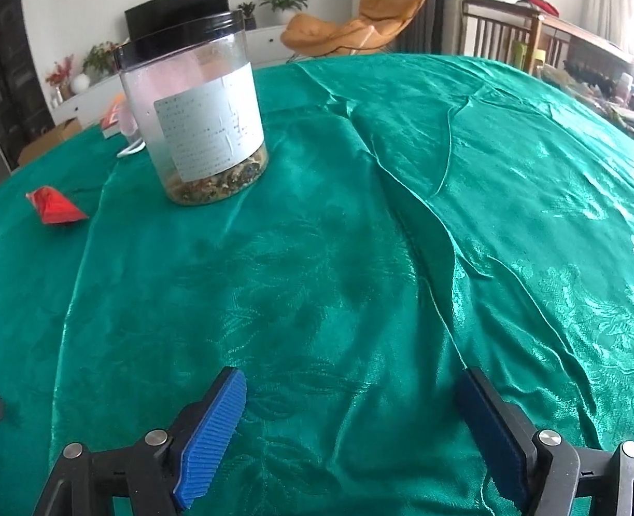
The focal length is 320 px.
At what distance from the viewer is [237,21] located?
148mm

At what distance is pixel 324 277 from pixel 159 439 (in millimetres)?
104

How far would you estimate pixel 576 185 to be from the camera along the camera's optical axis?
0.641 ft

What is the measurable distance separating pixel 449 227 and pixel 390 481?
0.134 meters

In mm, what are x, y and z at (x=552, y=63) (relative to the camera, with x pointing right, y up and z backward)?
(1630, 1487, -1527)

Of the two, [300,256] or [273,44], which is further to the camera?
[273,44]

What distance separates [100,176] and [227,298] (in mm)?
245

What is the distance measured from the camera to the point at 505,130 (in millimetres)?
258

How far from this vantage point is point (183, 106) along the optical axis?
15.6 centimetres

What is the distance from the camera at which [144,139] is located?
18.0cm

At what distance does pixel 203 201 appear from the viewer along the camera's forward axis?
8.04 inches

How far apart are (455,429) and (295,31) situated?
2163 millimetres

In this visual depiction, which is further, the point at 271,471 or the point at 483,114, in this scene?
the point at 483,114

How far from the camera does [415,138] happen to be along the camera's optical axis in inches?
9.48

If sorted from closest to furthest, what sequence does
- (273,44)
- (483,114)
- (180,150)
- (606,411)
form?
1. (606,411)
2. (180,150)
3. (483,114)
4. (273,44)

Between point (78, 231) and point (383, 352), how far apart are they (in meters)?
0.250

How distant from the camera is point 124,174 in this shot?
25.9 centimetres

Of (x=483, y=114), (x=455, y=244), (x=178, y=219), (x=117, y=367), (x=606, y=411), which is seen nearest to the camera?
(x=606, y=411)

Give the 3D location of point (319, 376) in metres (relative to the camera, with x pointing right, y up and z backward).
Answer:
(0.000, -0.046, -0.118)

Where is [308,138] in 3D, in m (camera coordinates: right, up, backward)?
(-0.009, 0.098, -0.251)

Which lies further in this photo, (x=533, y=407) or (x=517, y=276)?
(x=517, y=276)

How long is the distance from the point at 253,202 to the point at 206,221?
0.105 feet

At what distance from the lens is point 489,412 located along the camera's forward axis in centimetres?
7.5
